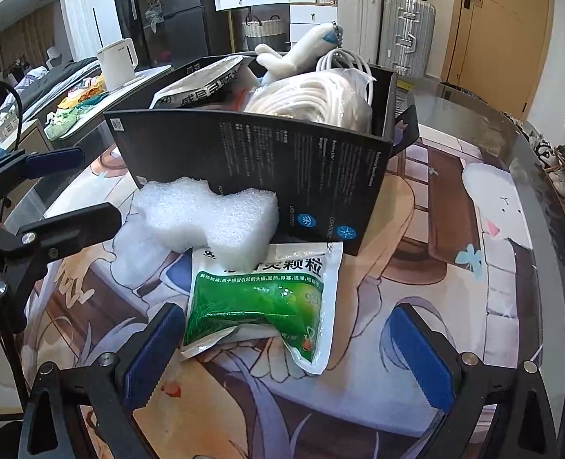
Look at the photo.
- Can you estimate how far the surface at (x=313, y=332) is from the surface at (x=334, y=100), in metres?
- 0.101 m.
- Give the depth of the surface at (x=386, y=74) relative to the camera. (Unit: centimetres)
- 14.5 cm.
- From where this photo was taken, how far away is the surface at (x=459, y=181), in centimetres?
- 17.8 cm.
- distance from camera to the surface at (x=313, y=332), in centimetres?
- 9.8 cm.
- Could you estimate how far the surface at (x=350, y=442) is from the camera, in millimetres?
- 77 mm.
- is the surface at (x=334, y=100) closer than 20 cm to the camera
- Yes.
